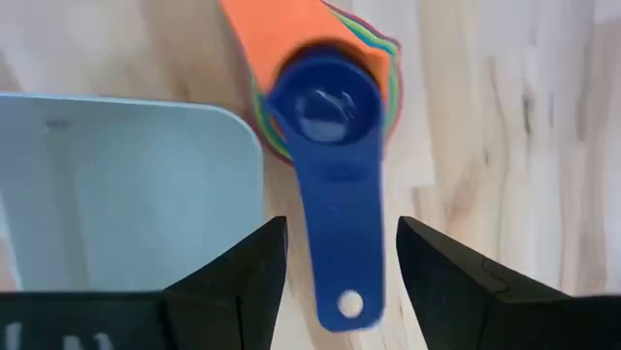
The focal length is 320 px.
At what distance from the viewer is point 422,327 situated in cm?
8.7

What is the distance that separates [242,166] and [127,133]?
0.259ft

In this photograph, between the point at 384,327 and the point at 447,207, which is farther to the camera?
the point at 384,327

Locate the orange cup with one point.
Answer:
(292,34)

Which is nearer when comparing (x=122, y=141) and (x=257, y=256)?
(x=257, y=256)

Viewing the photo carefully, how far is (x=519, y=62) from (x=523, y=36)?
0.02m

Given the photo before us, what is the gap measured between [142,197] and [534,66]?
0.995ft

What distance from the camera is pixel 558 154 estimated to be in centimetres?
25.9

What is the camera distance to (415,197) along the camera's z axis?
256 mm

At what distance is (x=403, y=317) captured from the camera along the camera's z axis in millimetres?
292

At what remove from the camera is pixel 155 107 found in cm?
21.1

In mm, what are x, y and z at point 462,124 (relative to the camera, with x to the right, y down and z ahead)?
(113, -40, 241)

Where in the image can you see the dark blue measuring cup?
[332, 169]

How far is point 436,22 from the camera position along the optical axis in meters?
0.22

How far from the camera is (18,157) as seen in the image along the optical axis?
0.687ft

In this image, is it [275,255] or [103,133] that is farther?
[103,133]

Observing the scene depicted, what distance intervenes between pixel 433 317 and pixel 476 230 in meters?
0.22

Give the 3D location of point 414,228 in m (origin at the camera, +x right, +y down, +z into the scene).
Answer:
(0.030, 0.015, 0.094)

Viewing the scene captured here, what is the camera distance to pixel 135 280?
9.74 inches
